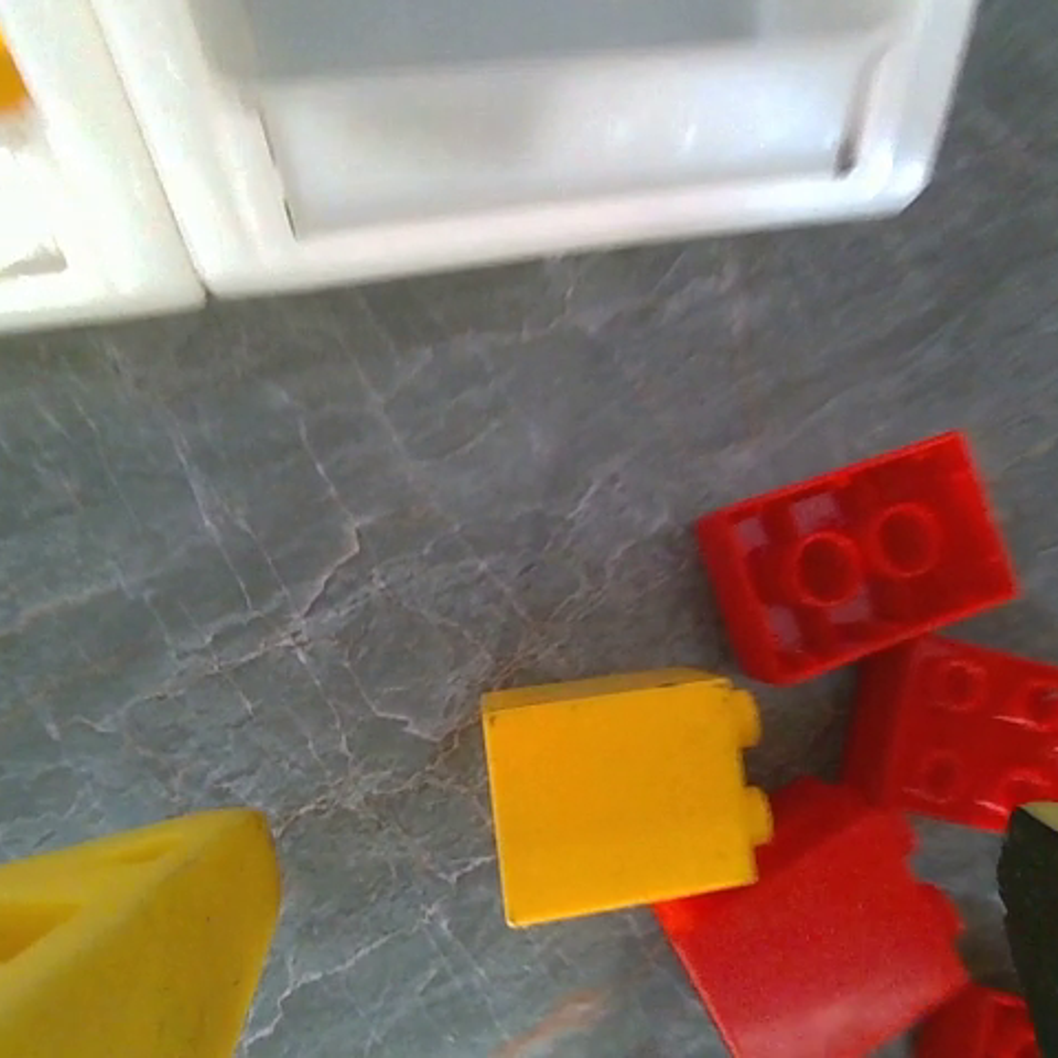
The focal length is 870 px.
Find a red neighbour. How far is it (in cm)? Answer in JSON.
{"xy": [816, 937], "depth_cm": 13.4}
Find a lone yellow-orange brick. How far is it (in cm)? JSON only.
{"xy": [618, 796], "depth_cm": 13.1}
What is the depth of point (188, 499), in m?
0.154
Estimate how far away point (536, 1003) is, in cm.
15.6
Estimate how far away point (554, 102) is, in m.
0.126
